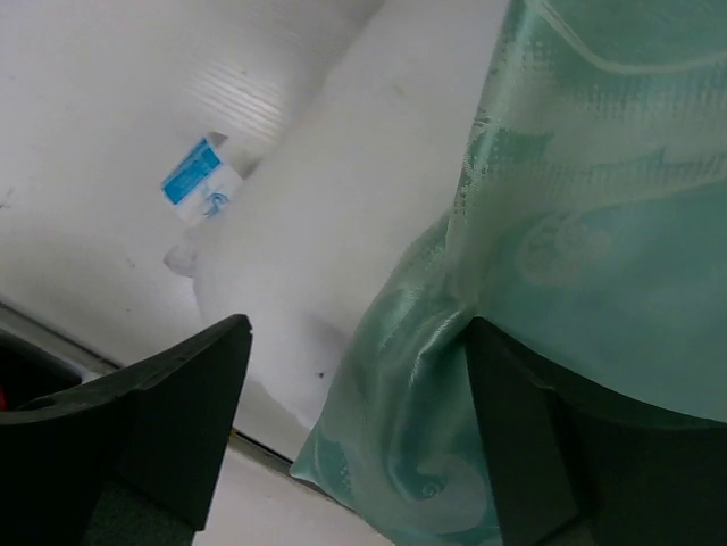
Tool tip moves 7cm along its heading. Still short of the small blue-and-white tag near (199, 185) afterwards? yep
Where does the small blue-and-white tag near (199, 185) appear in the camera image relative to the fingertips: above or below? above
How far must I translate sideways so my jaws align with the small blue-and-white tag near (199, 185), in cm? 10.5cm left
